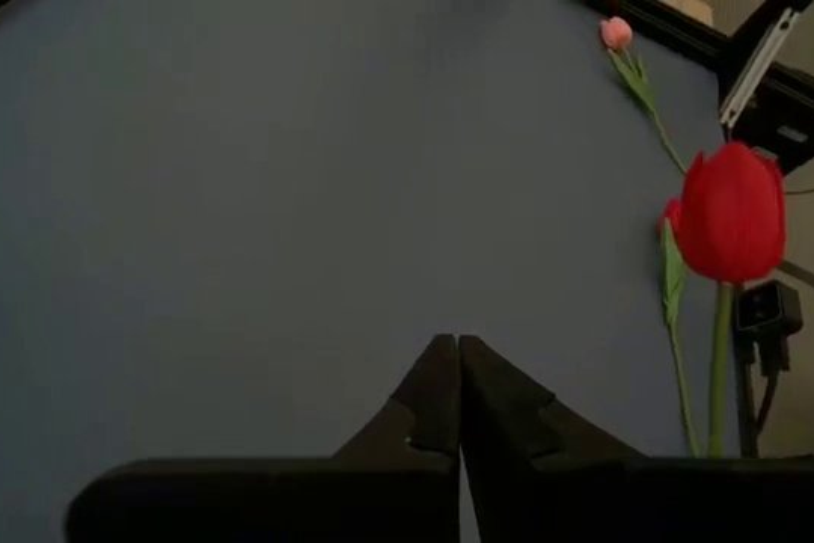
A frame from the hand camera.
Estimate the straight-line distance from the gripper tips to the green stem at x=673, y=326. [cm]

Something like 41.2 cm.

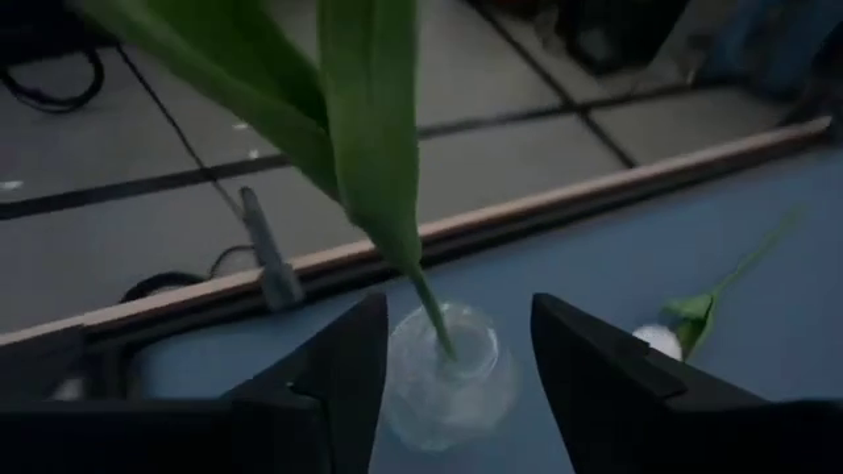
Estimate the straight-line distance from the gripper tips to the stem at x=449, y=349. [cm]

Something like 8.4 cm.

